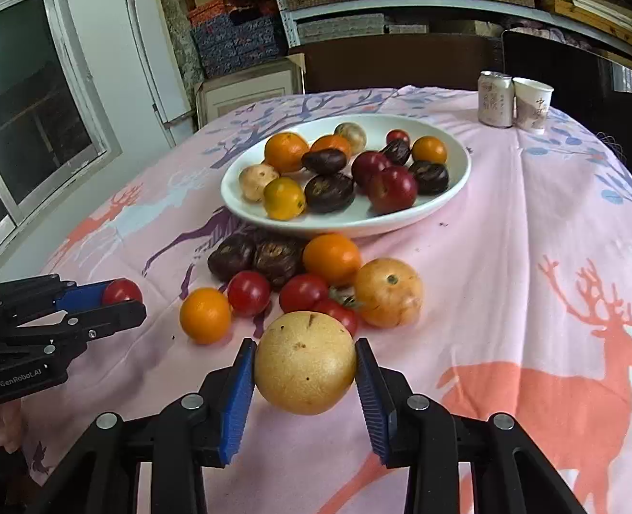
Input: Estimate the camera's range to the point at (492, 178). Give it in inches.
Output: 10.8 in
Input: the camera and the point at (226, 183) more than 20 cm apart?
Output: yes
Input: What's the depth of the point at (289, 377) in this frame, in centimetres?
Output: 9.7 cm
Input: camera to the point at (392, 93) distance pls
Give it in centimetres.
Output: 57.0 cm
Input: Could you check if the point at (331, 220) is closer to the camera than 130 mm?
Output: no
